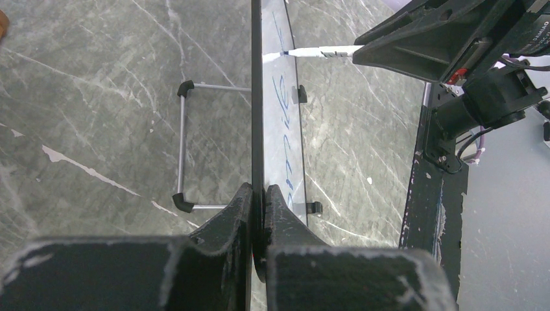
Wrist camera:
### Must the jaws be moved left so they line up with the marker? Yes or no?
no

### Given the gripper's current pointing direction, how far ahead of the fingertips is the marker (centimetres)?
16.2 cm

